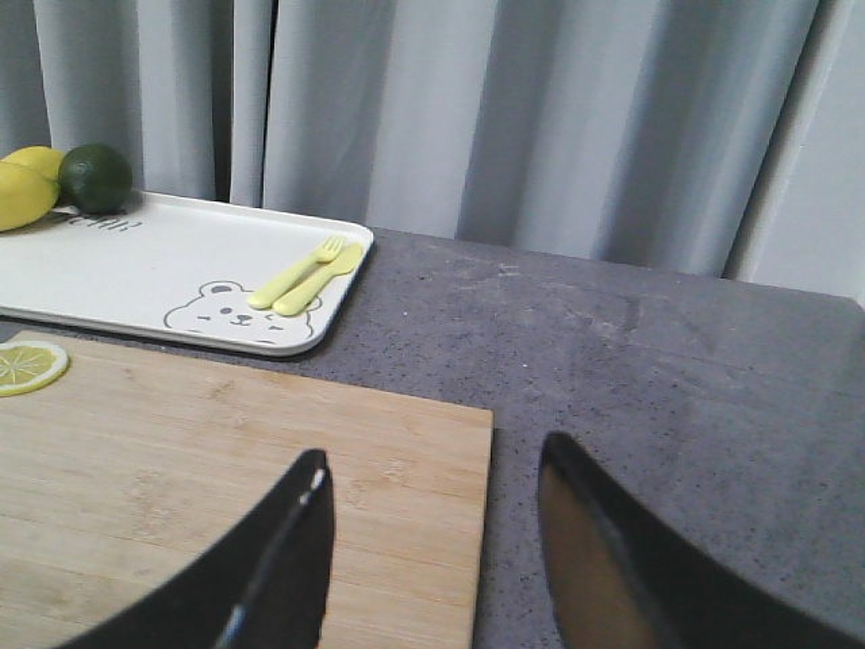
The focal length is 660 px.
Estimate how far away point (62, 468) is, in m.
0.348
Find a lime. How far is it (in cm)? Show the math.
Location: (95, 176)
Endpoints: (95, 143), (95, 212)
Size in the image = 212 - 143 = 69 px
Actual size ~ 6.8 cm
Distance from the camera = focal length * actual size / size in the image = 660 * 6.8 / 69 = 65.0 cm
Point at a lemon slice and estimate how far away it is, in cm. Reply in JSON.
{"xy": [31, 364], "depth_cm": 41.8}
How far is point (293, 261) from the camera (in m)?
0.632
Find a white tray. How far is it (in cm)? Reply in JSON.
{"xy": [169, 269], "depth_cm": 58.9}
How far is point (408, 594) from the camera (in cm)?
30.2
